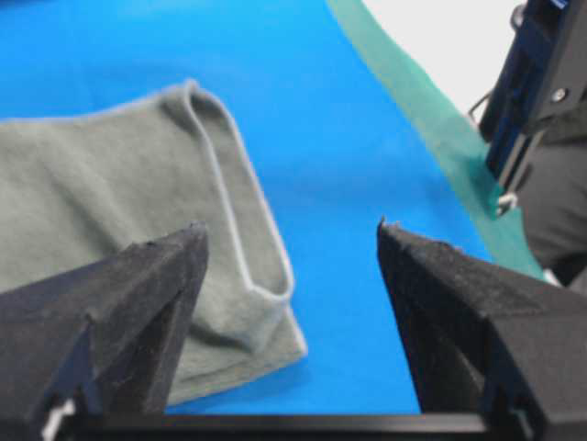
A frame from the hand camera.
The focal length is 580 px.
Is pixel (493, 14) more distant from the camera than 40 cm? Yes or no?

Yes.

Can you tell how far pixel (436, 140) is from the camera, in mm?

Roughly 461 mm from the viewpoint.

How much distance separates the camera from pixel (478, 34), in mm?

Estimated at 547 mm.

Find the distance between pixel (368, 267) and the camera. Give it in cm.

Maybe 40.0 cm.

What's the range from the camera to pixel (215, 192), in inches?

16.4 in from the camera.

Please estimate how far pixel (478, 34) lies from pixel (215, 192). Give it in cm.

Close to 30.8 cm.

